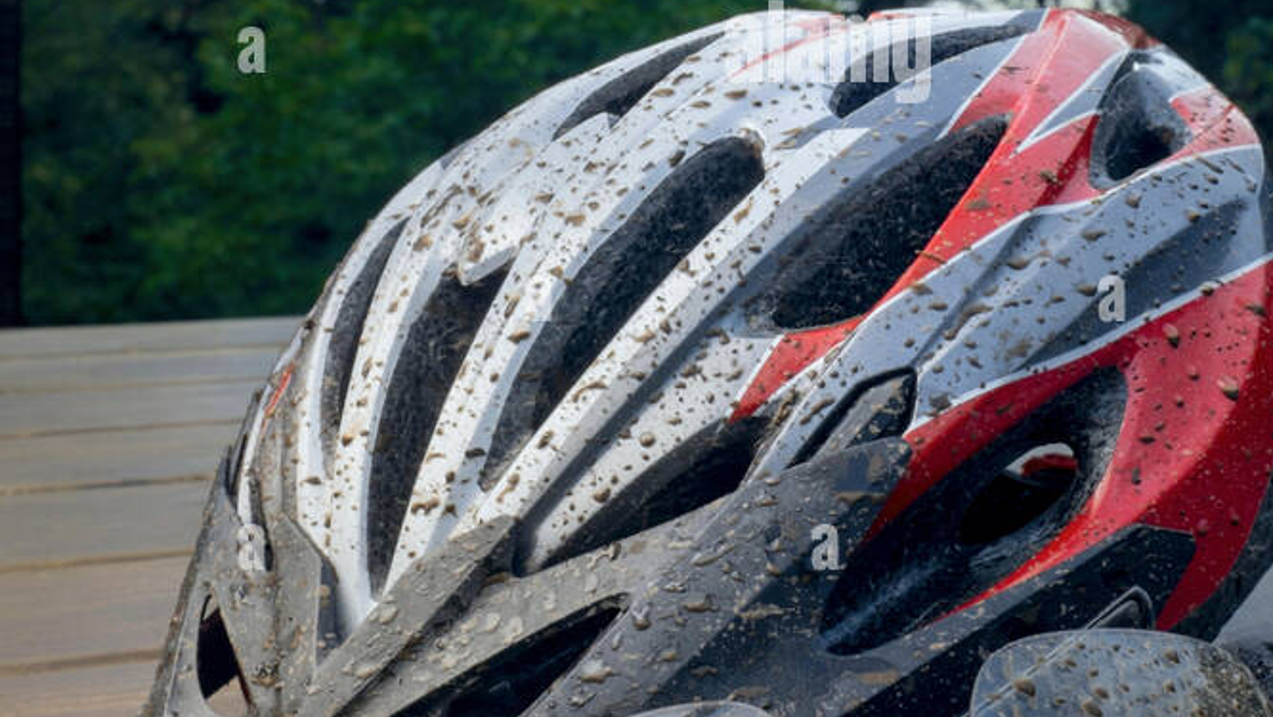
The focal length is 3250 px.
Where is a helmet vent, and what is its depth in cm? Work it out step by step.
Pixel: (622, 283)
Edge pixels: (484, 480), (744, 136)
Size in the image = √((744 - 484)² + (480 - 136)²) = 431 px
True size ≈ 8.6 cm
Depth = focal length × true size / size in the image = 3250 × 8.6 / 431 = 64.8 cm
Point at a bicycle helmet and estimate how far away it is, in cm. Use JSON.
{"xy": [742, 421], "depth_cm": 59.8}
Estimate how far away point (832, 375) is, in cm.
60.1
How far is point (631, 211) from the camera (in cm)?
65.2
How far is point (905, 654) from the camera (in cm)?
56.1
